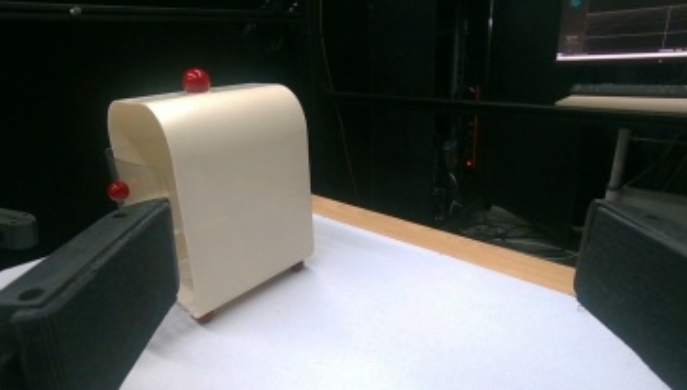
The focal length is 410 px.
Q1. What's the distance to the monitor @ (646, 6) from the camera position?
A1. That's 1.33 m.

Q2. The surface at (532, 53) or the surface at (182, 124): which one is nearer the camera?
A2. Pretty sure it's the surface at (182, 124).

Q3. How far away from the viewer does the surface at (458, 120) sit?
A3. Somewhere near 2.24 m.

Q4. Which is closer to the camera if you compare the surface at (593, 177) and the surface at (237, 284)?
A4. The nearer one is the surface at (237, 284).

